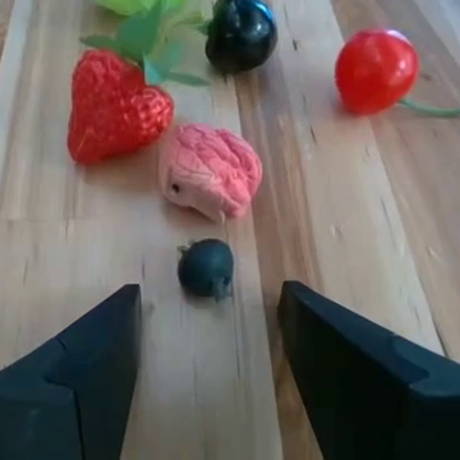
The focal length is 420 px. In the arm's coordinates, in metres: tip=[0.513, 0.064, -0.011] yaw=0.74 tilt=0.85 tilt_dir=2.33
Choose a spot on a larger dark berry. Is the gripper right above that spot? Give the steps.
Larger dark berry: at (240, 31)
Where the gripper would land: (217, 300)
Gap right in the picture ≈ 0.010 m
Gap up in the picture ≈ 0.087 m
Picture right, in the arm's axes = (cos(yaw), sin(yaw)) = (cos(0.74), sin(0.74)) = (0.738, 0.674)
Picture up, in the arm's axes = (-sin(yaw), cos(yaw)) = (-0.674, 0.738)
Move = gap right × picture right + gap up × picture up = 0.010 × (0.738, 0.674) + 0.087 × (-0.674, 0.738) = (-0.051, 0.071) m
Target = tip + move = (0.513, 0.064) + (-0.051, 0.071) = (0.462, 0.135) m
Length of the move = √((-0.051)² + 0.071²) = 0.087 m
Lined up (within 0.02 m)? 0.087 ≥ 0.02, so no
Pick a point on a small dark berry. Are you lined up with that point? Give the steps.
Small dark berry: at (206, 267)
Where the gripper would land: (217, 300)
Gap right in the picture ≈ -0.003 m
Gap up in the picture ≈ 0.006 m
Picture right, in the arm's axes = (cos(yaw), sin(yaw)) = (cos(0.74), sin(0.74)) = (0.738, 0.674)
Picture up, in the arm's axes = (-sin(yaw), cos(yaw)) = (-0.674, 0.738)
Move = gap right × picture right + gap up × picture up = -0.003 × (0.738, 0.674) + 0.006 × (-0.674, 0.738) = (-0.006, 0.002) m
Target = tip + move = (0.513, 0.064) + (-0.006, 0.002) = (0.507, 0.066) m
Length of the move = √((-0.006)² + 0.002²) = 0.006 m
Lined up (within 0.02 m)? 0.006 < 0.02, so yes
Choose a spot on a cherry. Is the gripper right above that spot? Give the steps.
Cherry: at (376, 68)
Where the gripper would land: (217, 300)
Gap right in the picture ≈ 0.050 m
Gap up in the picture ≈ 0.068 m
Picture right, in the arm's axes = (cos(yaw), sin(yaw)) = (cos(0.74), sin(0.74)) = (0.738, 0.674)
Picture up, in the arm's axes = (-sin(yaw), cos(yaw)) = (-0.674, 0.738)
Move = gap right × picture right + gap up × picture up = 0.050 × (0.738, 0.674) + 0.068 × (-0.674, 0.738) = (-0.009, 0.084) m
Target = tip + move = (0.513, 0.064) + (-0.009, 0.084) = (0.504, 0.148) m
Length of the move = √((-0.009)² + 0.084²) = 0.084 m
Lined up (within 0.02 m)? 0.084 ≥ 0.02, so no
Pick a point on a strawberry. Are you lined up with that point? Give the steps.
Strawberry: at (115, 105)
Where the gripper would land: (217, 300)
Gap right in the picture ≈ -0.027 m
Gap up in the picture ≈ 0.049 m
Picture right, in the arm's axes = (cos(yaw), sin(yaw)) = (cos(0.74), sin(0.74)) = (0.738, 0.674)
Picture up, in the arm's axes = (-sin(yaw), cos(yaw)) = (-0.674, 0.738)
Move = gap right × picture right + gap up × picture up = -0.027 × (0.738, 0.674) + 0.049 × (-0.674, 0.738) = (-0.053, 0.018) m
Target = tip + move = (0.513, 0.064) + (-0.053, 0.018) = (0.460, 0.082) m
Length of the move = √((-0.053)² + 0.018²) = 0.056 m
Lined up (within 0.02 m)? 0.056 ≥ 0.02, so no
